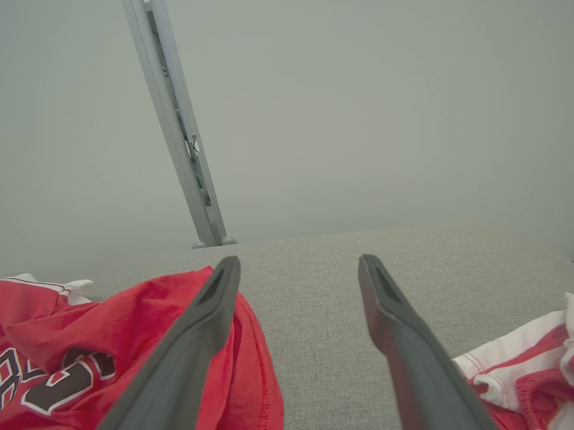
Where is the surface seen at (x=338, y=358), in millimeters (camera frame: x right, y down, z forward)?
(42, 119, 234)

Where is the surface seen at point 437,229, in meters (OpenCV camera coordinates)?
(0.226, 0.021, 0.436)

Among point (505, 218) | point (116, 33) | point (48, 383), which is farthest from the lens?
point (505, 218)

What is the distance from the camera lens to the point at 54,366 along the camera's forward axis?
0.686 ft

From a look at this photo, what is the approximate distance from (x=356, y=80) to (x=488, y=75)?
0.870 ft

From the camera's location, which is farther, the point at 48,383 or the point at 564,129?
the point at 564,129

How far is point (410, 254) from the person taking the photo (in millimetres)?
374

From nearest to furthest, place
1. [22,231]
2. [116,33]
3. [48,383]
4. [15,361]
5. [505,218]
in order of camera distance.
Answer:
1. [48,383]
2. [15,361]
3. [116,33]
4. [505,218]
5. [22,231]

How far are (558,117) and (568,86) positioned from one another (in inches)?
2.44

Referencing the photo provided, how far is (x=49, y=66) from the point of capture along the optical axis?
62.2 centimetres

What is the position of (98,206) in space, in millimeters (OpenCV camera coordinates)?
(-474, -21, 749)

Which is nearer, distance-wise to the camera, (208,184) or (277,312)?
(277,312)

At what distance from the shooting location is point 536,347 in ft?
0.701

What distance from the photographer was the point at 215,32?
59.9cm

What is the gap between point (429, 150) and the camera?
664 mm

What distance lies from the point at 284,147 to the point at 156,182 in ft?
1.039

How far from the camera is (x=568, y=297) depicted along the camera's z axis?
0.772ft

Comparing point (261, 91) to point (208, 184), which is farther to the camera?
point (208, 184)

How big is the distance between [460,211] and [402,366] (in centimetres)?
76.5

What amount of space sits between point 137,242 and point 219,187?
279mm

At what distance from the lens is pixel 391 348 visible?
0.072 metres

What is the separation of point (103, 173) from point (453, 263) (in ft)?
2.466

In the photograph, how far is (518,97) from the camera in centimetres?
60.6
